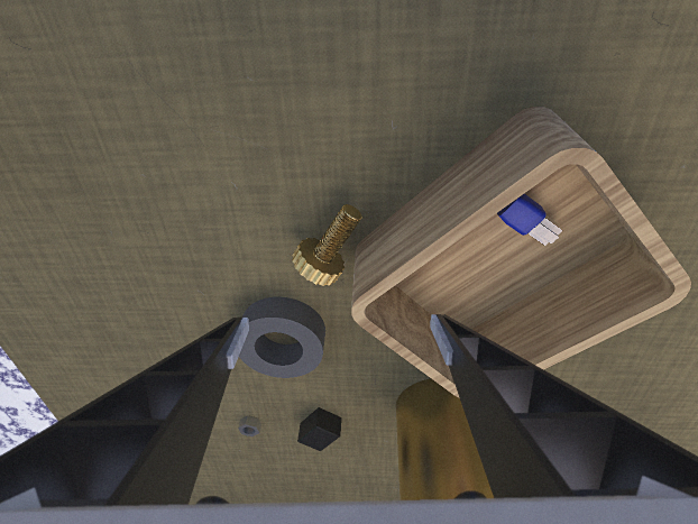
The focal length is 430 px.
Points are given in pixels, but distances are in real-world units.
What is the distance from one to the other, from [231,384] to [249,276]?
113 millimetres

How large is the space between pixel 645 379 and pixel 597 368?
38 mm

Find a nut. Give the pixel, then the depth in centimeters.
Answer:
(249, 425), 35.2 centimeters

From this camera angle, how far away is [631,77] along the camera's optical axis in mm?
189

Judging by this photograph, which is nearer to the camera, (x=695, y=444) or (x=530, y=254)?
(x=530, y=254)

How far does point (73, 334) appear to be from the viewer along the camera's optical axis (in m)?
0.308

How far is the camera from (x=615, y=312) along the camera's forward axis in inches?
8.39

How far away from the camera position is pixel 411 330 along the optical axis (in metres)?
0.242

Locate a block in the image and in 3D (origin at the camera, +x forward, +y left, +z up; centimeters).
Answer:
[320,429], at (33.2, 2.2, -13.1)

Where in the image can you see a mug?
[435,446]

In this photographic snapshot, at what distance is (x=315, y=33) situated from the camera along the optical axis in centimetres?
18.4

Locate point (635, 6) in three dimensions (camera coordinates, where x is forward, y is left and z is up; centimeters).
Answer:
(17.3, -11.5, 10.3)

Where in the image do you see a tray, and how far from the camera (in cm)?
(508, 266), 24.9 cm

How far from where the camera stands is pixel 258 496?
44.5 cm

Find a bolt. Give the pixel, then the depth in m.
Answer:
(322,254), 0.230 m

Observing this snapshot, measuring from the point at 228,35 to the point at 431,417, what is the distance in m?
0.256

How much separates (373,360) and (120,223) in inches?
7.39

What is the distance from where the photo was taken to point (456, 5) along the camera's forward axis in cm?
17.5

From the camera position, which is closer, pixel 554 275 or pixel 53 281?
pixel 554 275

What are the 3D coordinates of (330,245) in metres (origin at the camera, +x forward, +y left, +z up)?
(0.226, 0.010, 0.009)

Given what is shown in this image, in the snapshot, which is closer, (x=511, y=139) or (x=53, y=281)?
(x=511, y=139)

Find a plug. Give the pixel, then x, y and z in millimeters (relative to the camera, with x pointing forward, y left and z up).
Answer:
(530, 220), at (216, -91, 21)

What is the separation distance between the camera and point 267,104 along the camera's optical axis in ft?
0.666
